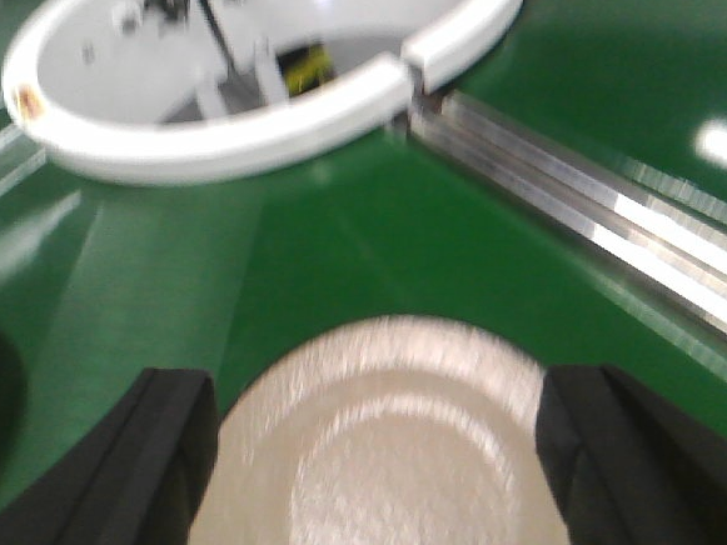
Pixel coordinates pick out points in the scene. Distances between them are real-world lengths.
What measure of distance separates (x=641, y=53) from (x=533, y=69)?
0.10 metres

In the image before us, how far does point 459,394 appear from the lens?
37.0 centimetres

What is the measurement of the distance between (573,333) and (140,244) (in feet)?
1.22

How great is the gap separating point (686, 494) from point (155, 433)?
0.247ft

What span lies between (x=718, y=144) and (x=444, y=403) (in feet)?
1.06

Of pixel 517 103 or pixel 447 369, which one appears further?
pixel 517 103

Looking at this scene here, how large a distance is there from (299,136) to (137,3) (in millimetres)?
480

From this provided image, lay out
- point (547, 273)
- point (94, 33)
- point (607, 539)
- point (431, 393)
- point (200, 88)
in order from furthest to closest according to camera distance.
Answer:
point (200, 88), point (94, 33), point (547, 273), point (431, 393), point (607, 539)

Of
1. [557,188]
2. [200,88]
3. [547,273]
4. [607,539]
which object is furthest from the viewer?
[200,88]

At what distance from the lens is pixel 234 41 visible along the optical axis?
979 millimetres

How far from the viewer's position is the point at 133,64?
87.7 centimetres

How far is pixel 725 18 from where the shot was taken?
594 mm

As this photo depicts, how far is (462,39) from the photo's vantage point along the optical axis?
593 millimetres

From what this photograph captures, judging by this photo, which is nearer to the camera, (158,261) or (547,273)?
(547,273)

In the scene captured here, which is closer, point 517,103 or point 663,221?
point 663,221

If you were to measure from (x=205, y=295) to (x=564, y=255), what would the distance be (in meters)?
0.28

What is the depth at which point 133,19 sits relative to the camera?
86.4cm

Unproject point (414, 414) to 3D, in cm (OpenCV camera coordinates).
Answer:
(3.1, 8.6, 37.6)

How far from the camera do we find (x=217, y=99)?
0.98m

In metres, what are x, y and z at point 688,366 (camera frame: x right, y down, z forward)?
(0.201, 0.058, 0.383)

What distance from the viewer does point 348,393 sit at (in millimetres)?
388

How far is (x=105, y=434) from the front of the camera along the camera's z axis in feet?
0.32

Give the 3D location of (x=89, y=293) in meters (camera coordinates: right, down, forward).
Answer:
(-0.232, 0.017, 0.530)
